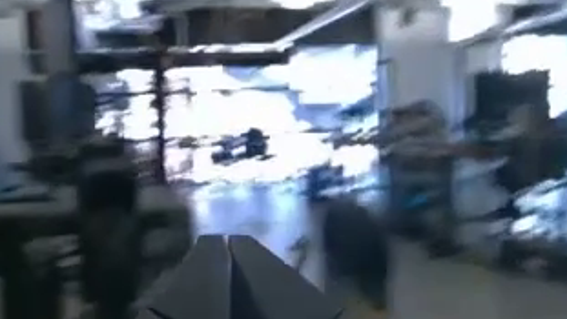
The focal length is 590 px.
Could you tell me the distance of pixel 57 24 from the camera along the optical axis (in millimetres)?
1251

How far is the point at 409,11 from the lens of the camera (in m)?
5.358

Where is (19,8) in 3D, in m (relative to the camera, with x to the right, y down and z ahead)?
(-2.122, -1.224, 4.476)

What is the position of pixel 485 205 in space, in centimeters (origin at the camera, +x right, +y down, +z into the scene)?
(155.7, 35.9, 502.1)

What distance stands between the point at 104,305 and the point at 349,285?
0.333 m

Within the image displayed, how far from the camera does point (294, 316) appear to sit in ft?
0.244

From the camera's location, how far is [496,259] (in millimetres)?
4495

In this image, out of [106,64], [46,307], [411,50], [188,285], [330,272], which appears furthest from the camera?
[411,50]

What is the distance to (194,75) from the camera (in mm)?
4943

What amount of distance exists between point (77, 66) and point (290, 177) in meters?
3.831

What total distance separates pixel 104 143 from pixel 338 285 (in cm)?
32.5

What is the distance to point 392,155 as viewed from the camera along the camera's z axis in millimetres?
5202

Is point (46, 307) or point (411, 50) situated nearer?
point (46, 307)

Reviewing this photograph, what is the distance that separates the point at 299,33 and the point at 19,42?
2380 mm

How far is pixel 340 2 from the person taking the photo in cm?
531.5

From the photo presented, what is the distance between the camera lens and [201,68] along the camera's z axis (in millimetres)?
4975

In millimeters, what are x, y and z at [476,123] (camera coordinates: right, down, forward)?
(1435, -279, 4837)

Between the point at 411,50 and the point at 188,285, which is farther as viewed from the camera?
the point at 411,50

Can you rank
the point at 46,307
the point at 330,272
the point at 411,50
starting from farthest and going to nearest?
1. the point at 411,50
2. the point at 46,307
3. the point at 330,272

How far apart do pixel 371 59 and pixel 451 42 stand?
27.17 inches

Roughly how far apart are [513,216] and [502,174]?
324mm

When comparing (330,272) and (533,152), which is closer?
(330,272)

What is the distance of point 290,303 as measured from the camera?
0.257 feet
